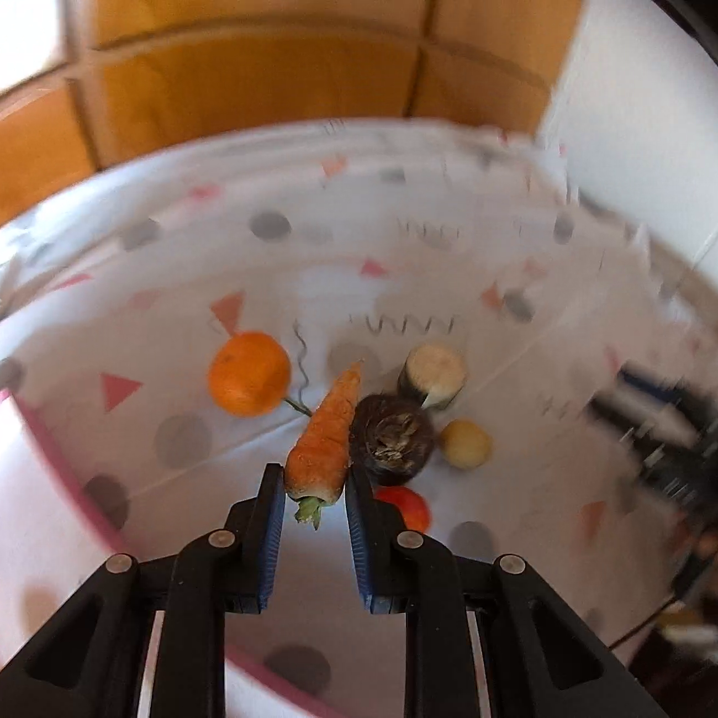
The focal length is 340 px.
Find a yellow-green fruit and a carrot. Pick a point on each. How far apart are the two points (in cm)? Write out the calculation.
Yellow-green fruit: at (464, 442), depth ≈ 15.4 cm
Carrot: at (317, 462), depth ≈ 11.3 cm
Offset in the image plane ≈ 7.3 cm
Depth offset = 15.4 - 11.3 = 4.1 cm
Distance = √(offset in the image plane² + depth offset²) = √(7.3² + 4.1²) = 8.4 cm
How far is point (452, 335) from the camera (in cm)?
21.0
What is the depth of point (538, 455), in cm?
17.2
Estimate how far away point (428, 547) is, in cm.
6.9
